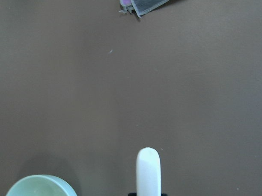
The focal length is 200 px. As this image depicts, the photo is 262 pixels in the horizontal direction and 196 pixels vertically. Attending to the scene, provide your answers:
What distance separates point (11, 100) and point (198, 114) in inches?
14.38

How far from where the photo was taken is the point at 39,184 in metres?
0.335

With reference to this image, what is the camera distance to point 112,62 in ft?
1.207

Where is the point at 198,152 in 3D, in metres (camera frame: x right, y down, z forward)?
(0.108, 0.087, 0.316)

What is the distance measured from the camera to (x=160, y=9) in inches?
14.20

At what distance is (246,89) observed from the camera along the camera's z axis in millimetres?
313

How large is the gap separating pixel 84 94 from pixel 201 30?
23.8 centimetres

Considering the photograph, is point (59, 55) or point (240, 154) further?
point (59, 55)

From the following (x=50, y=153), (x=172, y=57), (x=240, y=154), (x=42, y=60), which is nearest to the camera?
(x=240, y=154)

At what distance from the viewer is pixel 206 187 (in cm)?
30.7

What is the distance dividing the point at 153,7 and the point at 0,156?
41.4 cm

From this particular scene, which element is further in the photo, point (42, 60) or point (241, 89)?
point (42, 60)

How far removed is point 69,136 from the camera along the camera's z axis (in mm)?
367

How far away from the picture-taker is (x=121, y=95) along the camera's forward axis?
356 mm

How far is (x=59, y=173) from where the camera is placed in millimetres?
362

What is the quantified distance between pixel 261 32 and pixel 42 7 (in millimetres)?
419

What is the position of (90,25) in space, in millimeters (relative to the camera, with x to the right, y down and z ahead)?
(-79, -144, 388)

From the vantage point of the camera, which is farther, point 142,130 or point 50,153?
point 50,153

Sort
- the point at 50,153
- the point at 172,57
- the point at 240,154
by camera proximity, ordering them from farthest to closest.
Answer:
1. the point at 50,153
2. the point at 172,57
3. the point at 240,154

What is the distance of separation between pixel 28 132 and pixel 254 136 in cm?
39.9

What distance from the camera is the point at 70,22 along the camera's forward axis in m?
0.398

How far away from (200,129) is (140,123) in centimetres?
9.9

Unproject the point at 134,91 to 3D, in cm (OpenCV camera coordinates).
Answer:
(0.6, -1.2, 35.2)
